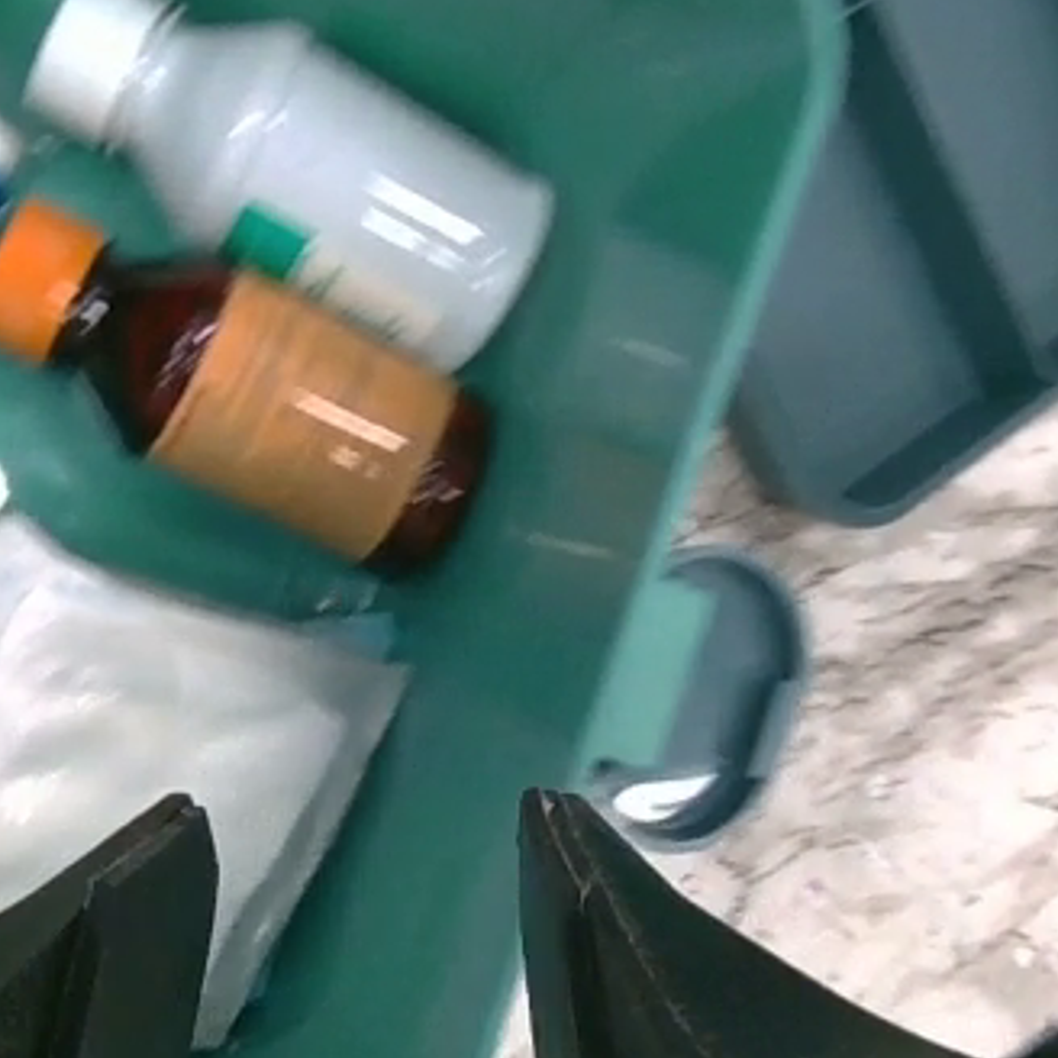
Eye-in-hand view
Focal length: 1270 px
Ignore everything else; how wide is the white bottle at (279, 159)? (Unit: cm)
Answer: 4.1 cm
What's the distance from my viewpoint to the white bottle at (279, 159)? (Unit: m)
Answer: 0.235 m
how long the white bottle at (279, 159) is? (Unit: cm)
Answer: 9.9 cm
